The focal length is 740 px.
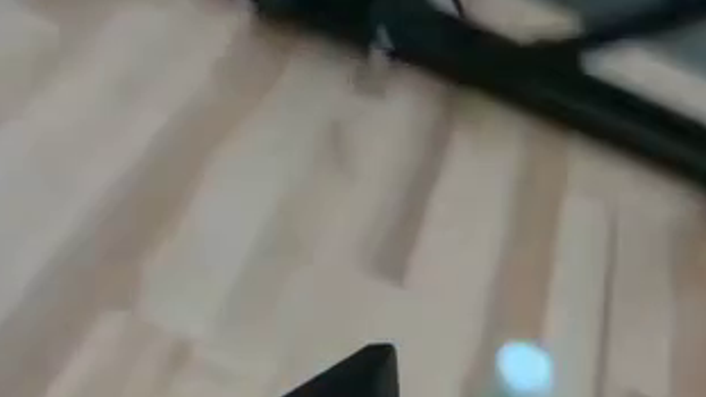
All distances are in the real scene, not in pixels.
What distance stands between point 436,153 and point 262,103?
0.406 feet

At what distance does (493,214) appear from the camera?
1.638 ft

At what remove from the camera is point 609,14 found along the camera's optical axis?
0.56 metres

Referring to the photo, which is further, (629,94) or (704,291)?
(629,94)

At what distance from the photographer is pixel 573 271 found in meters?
0.48

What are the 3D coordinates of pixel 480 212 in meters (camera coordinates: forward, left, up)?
(0.498, -0.088, -0.009)

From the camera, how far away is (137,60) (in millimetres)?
524

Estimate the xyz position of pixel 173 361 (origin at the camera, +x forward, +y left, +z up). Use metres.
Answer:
(0.378, 0.085, -0.080)

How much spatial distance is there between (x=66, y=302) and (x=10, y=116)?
134 mm

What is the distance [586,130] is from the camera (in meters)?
0.59

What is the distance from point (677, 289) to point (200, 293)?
31.9 cm

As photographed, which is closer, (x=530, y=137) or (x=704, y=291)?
(x=704, y=291)

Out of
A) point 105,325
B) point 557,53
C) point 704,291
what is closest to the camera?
point 105,325

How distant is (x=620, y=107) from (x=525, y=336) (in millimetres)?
264

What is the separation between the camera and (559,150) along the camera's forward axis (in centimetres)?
56.6

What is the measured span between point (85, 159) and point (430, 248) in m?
0.20

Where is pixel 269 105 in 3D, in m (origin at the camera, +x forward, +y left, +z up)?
(0.524, 0.053, 0.062)

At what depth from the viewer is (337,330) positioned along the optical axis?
0.41 metres

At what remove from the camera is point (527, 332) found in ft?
1.43

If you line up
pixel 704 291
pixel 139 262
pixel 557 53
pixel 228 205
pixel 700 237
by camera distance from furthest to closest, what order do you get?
pixel 557 53 → pixel 700 237 → pixel 704 291 → pixel 228 205 → pixel 139 262

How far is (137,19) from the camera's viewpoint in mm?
554

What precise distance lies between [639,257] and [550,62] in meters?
0.18

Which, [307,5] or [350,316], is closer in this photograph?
[350,316]
